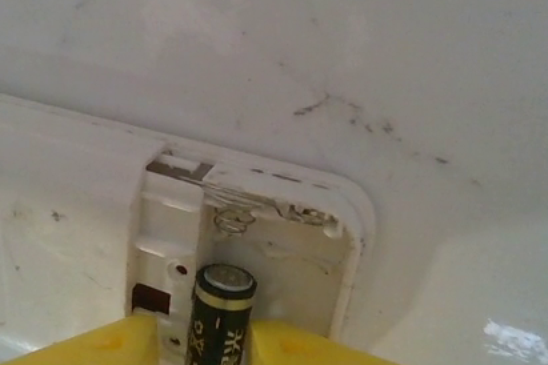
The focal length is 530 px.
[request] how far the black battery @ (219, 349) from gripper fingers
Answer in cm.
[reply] roughly 0.8 cm
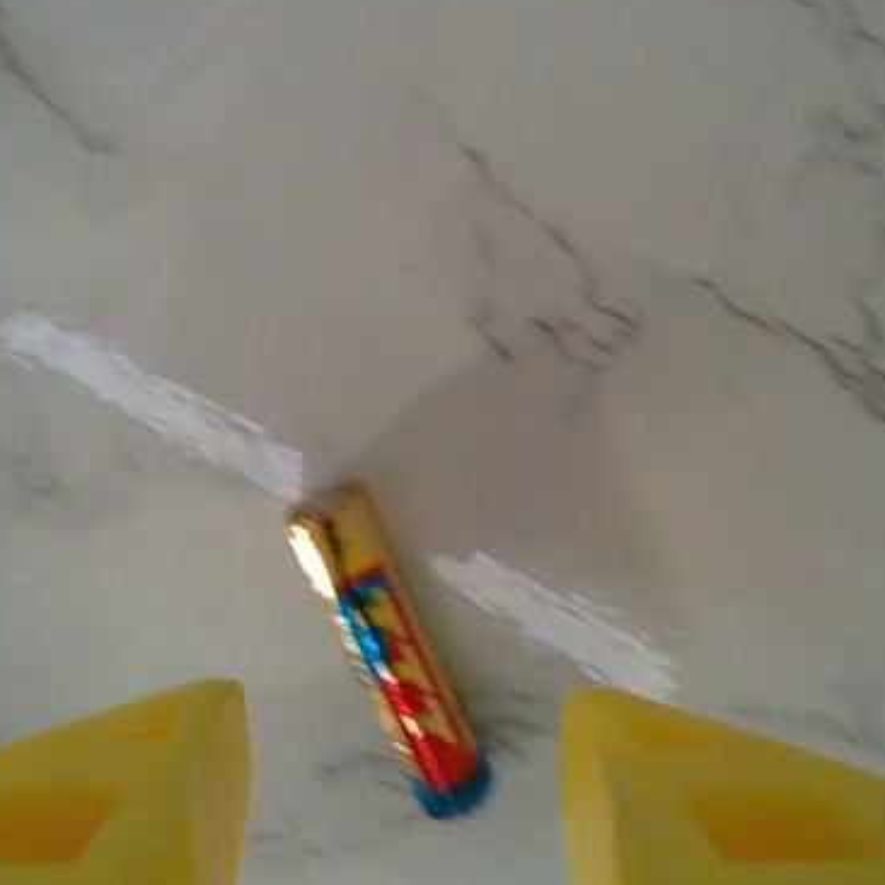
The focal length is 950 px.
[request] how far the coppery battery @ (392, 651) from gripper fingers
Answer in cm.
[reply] roughly 1.7 cm
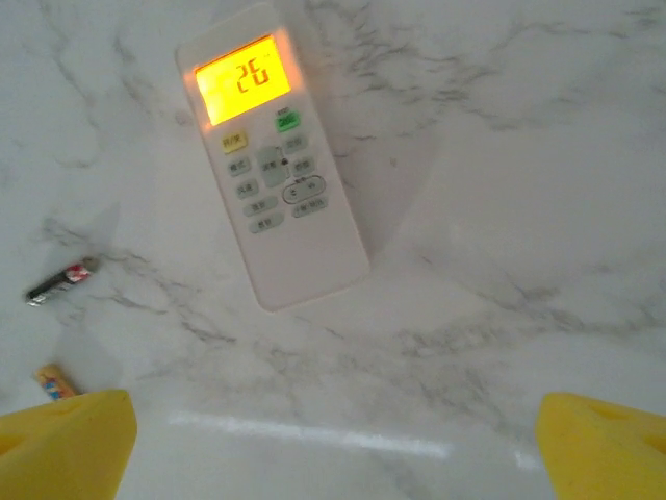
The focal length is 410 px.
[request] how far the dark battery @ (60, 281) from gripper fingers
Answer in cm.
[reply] roughly 18.5 cm
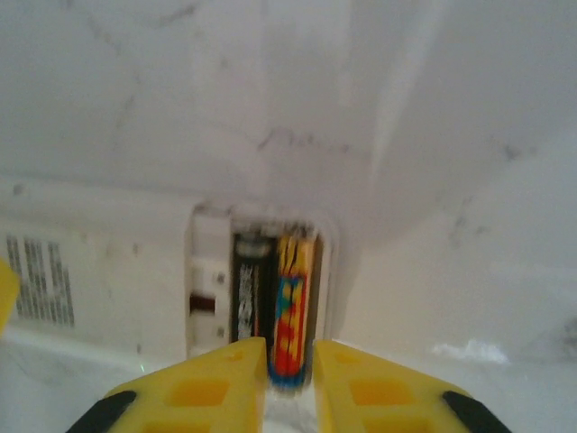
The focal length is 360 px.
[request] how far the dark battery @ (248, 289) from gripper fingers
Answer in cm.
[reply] roughly 2.1 cm
